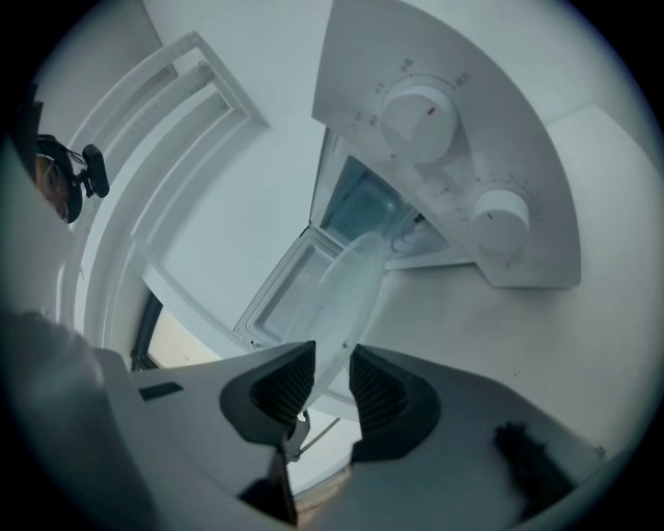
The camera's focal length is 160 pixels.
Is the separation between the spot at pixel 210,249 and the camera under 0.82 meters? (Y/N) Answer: Y.
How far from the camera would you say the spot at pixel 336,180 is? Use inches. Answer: 7.9 inches.
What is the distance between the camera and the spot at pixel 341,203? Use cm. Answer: 43.5 centimeters.
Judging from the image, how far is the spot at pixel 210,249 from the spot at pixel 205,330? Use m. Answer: 0.356 meters.
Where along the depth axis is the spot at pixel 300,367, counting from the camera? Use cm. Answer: 8.6 centimeters.
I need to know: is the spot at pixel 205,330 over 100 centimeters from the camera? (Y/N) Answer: N.
